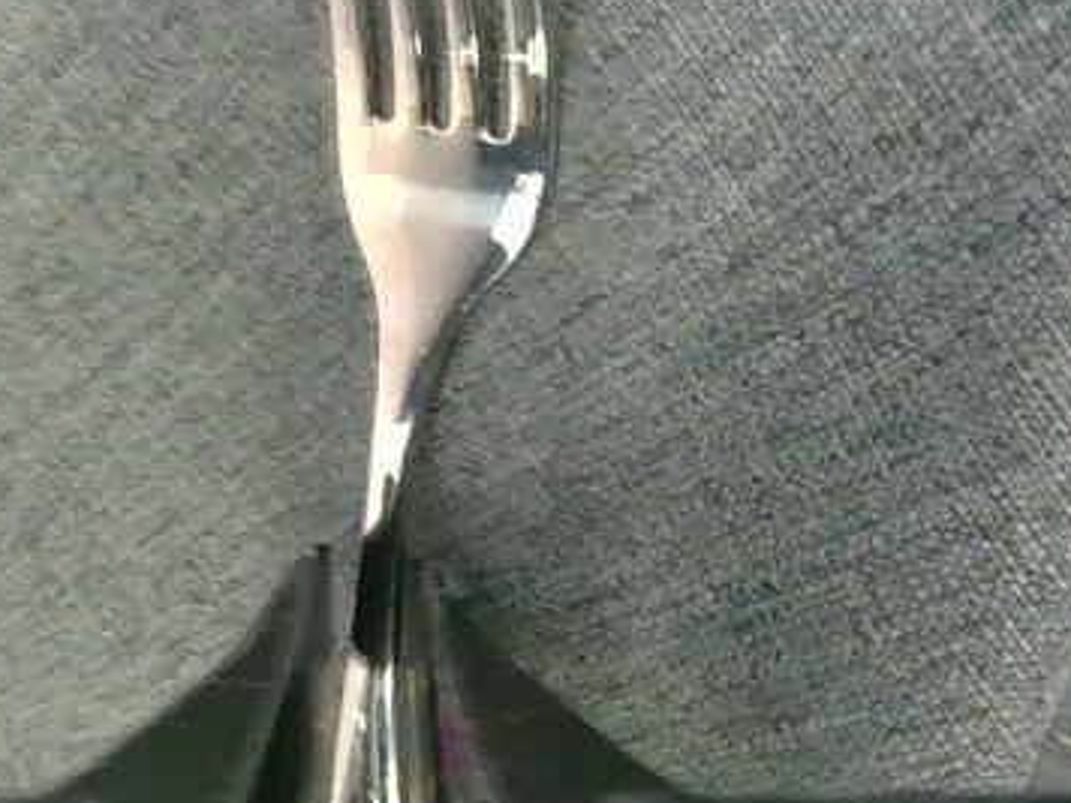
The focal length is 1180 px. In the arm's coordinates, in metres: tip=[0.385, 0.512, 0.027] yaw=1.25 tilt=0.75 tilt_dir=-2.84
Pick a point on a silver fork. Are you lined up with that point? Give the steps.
Silver fork: at (446, 121)
Going straight down, the gripper lands at: (375, 578)
Offset right in the image ≈ 0.010 m
Offset up in the image ≈ 0.057 m
Image right, in the arm's axes = (cos(yaw), sin(yaw)) = (cos(1.25), sin(1.25)) = (0.315, 0.949)
Image up, in the arm's axes = (-sin(yaw), cos(yaw)) = (-0.949, 0.315)
Move = offset right × image right + offset up × image up = 0.010 × (0.315, 0.949) + 0.057 × (-0.949, 0.315) = (-0.051, 0.027) m
Goal = tip + move = (0.385, 0.512) + (-0.051, 0.027) = (0.334, 0.539) m
Length of the move = √((-0.051)² + 0.027²) = 0.058 m
Lined up (within 0.02 m)? 0.058 ≥ 0.02, so no
